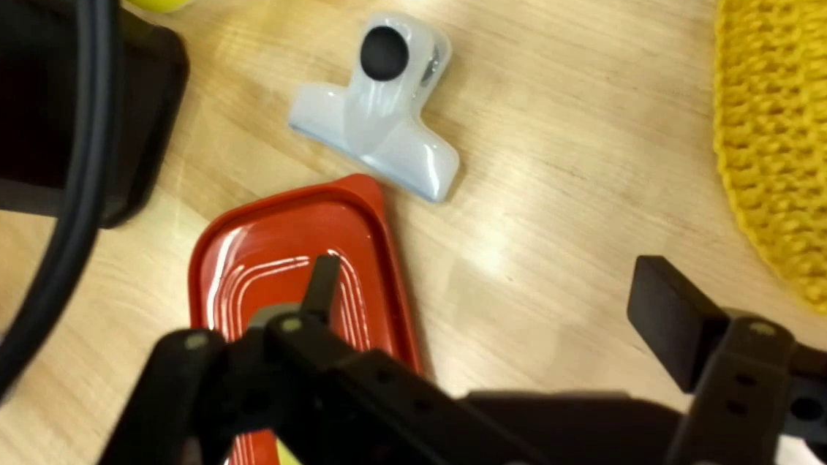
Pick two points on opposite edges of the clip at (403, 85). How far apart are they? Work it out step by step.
Real span ≈ 6.6 cm
Edge pixels: (362, 162), (434, 28)
Span in pixels = √((434 - 362)² + (162 - 28)²) = 152 px
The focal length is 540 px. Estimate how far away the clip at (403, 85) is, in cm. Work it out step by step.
Distance from the camera = focal length × real span / span in pixels = 540 × 6.6 / 152 = 23.4 cm
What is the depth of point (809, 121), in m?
0.171
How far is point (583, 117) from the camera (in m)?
0.232
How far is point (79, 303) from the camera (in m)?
0.330
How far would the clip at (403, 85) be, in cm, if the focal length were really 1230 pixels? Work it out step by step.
Distance from the camera = focal length × real span / span in pixels = 1230 × 6.6 / 152 = 53.4 cm
